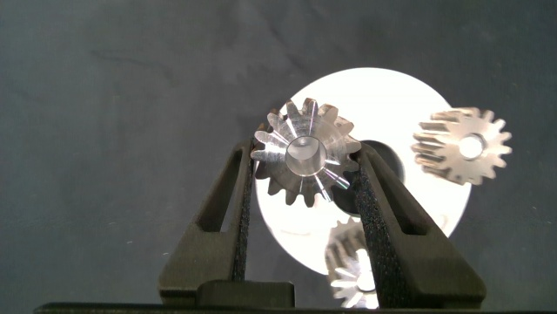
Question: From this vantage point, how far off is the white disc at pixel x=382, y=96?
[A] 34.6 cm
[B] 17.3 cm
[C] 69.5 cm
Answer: B

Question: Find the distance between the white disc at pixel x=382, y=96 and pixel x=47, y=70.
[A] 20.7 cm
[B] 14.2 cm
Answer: A

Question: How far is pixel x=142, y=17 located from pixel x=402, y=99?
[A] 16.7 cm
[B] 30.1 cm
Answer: A

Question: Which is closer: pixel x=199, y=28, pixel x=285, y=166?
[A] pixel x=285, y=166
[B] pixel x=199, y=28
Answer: A

